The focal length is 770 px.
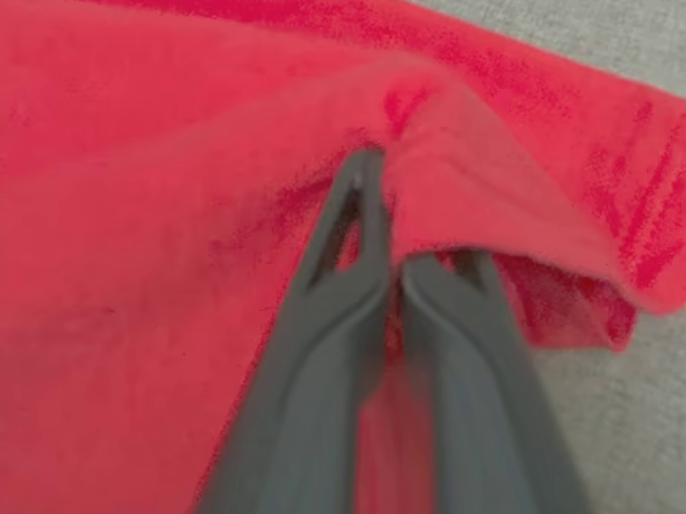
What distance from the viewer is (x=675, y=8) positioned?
0.199 metres

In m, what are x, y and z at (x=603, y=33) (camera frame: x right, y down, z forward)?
(0.071, -0.061, 0.197)

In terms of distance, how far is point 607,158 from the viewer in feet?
0.531

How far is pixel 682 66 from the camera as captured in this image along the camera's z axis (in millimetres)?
190

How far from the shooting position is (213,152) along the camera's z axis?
14.6cm

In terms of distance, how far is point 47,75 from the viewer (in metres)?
0.173

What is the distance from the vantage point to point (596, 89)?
0.535 feet

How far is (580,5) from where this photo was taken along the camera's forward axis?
20.2 centimetres

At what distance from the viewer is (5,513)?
155 mm

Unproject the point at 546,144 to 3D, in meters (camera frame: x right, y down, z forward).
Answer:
(0.045, -0.025, 0.165)

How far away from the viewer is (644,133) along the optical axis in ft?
0.523

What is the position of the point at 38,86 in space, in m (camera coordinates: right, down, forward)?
(-0.069, -0.039, 0.173)
